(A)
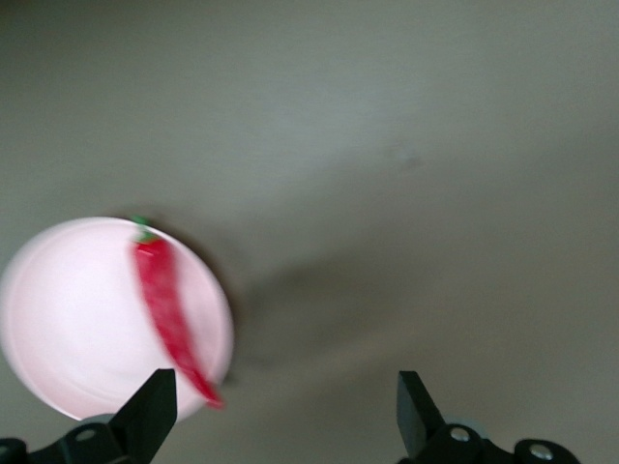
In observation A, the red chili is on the left.
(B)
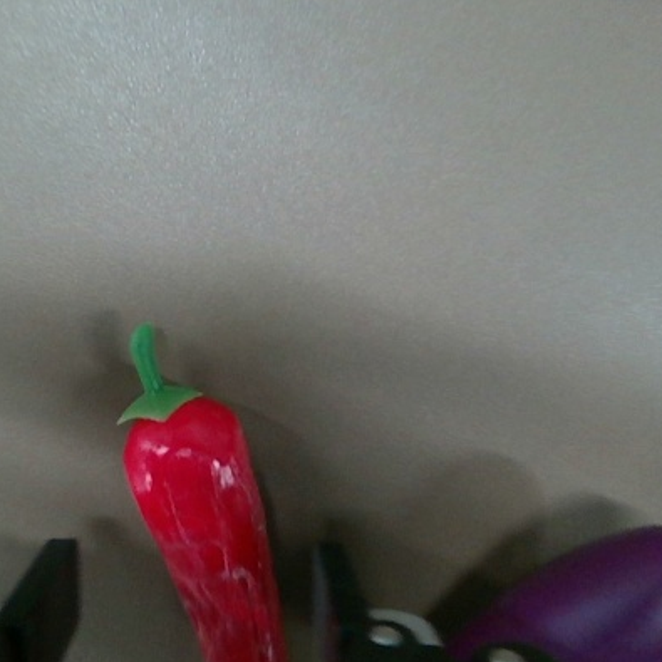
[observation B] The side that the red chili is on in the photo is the left.
